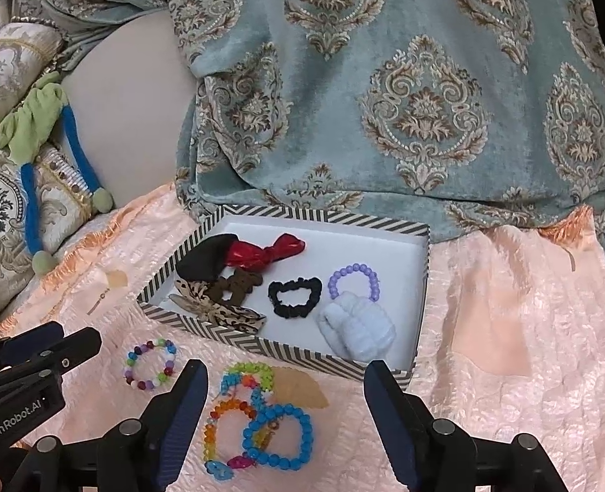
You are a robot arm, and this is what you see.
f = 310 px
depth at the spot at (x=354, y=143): 47.8 cm
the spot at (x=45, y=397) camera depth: 8.1 cm
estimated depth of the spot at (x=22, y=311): 41.2 cm
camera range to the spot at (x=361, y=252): 40.7 cm
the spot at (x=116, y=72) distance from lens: 57.5 cm
